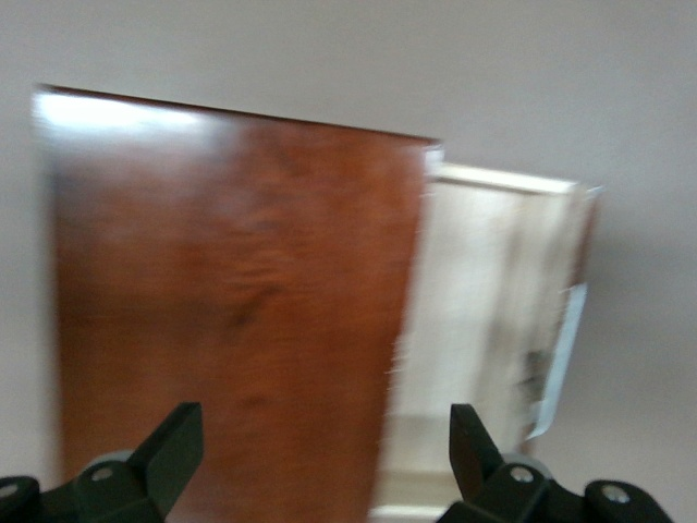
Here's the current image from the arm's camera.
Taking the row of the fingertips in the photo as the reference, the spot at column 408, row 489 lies below it.
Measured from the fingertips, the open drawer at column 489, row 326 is 322 mm away.
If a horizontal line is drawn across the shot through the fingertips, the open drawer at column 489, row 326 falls above it.
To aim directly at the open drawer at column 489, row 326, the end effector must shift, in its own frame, down.
